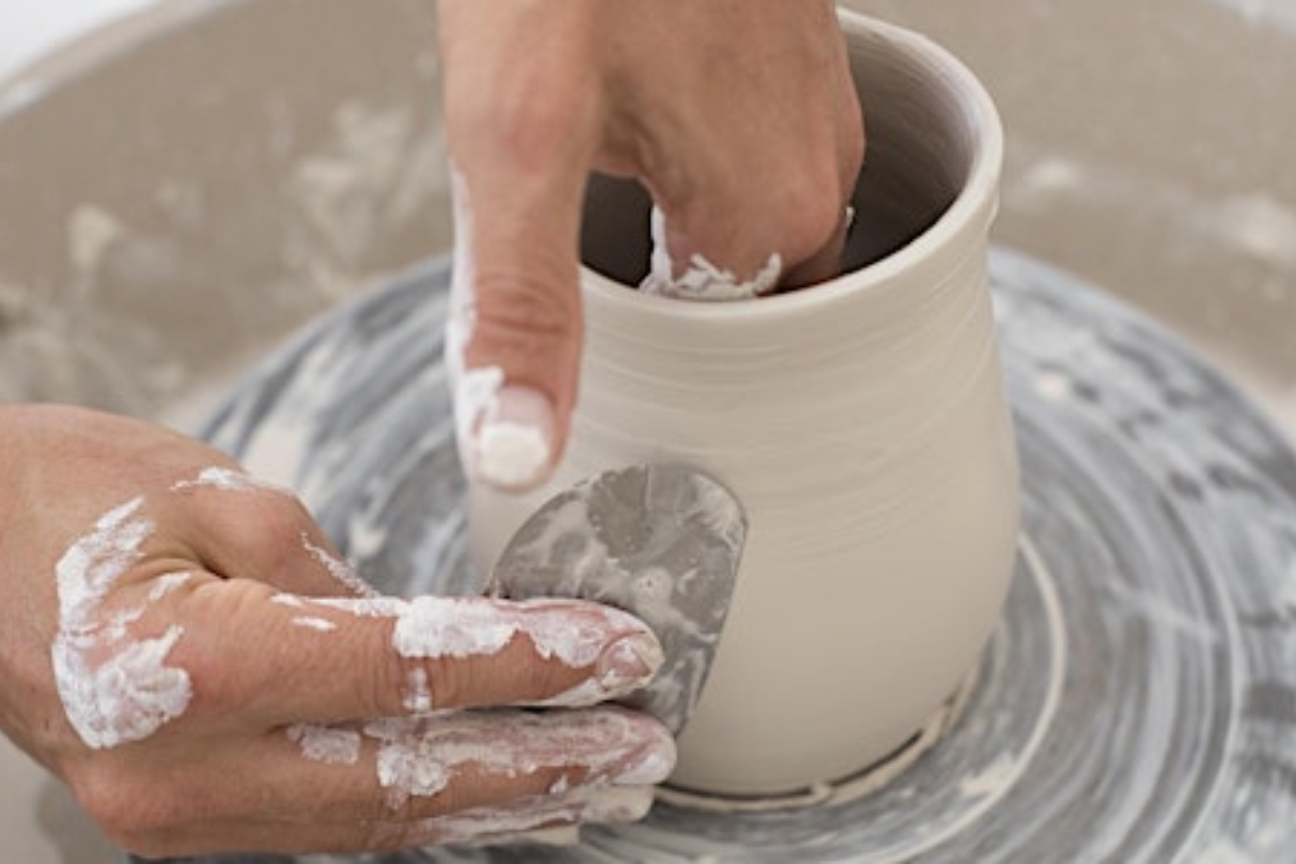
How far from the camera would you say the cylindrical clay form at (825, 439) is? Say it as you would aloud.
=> twenty-two inches
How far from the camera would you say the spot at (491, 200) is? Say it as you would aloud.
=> twenty inches
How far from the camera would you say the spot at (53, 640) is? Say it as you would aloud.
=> twenty-two inches
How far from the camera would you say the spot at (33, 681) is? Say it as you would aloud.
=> twenty-three inches
